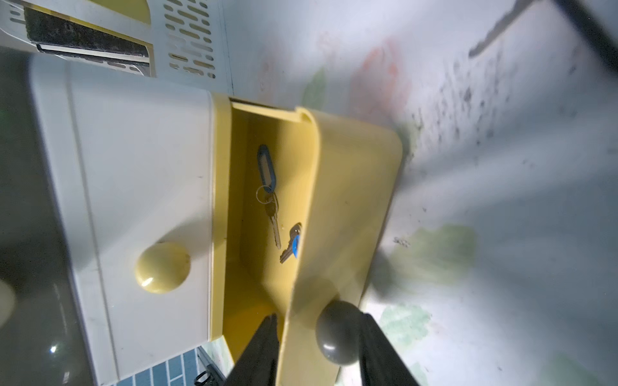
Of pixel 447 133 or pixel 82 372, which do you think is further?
pixel 82 372

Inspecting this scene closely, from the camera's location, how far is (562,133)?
7.4 cm

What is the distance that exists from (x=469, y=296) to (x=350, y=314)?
0.181 ft

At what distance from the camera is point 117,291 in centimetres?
13.5

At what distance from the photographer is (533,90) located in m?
0.08

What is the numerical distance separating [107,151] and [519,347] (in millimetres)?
205

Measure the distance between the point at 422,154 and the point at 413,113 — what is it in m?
0.02

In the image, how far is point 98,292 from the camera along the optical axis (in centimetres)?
12.9

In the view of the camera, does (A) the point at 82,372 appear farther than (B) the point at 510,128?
Yes

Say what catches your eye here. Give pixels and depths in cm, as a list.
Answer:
- knob (337, 334): 10.5 cm
- blue-tagged key (267, 174): 22.5 cm

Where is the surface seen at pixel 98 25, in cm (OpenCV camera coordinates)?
(-24.0, -18.3, 24.4)

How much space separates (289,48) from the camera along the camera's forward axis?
0.643 feet

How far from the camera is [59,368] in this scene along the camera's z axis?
5.11 inches

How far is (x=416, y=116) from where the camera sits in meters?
0.11

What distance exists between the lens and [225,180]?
0.501ft

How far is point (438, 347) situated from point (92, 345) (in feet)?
0.67

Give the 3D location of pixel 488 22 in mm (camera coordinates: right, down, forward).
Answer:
(70, -67, 87)

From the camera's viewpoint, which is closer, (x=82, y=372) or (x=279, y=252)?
(x=82, y=372)
